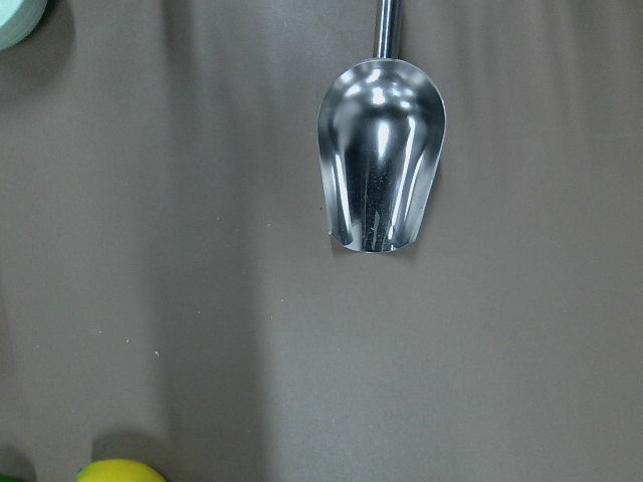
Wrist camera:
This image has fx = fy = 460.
> Determine whether pixel [183, 57] is positioned at a distance of less than 200 mm from the camera.
No
> Is the gap between the camera and pixel [122, 245] smaller than 840 mm?
Yes
> What's the distance to pixel [475, 349] from the camera position? (Unit: mm) Reply in plain English.
Roughly 378 mm from the viewpoint.
> Report the depth value at pixel [227, 372]. (Unit: mm) Reply in plain English.
384 mm from the camera.
> quick q: pixel [486, 328] under 800 mm from the cam?
Yes
> Pixel [317, 46] is how far from the camera? (Unit: mm) Reply in plain English.
Close to 387 mm.
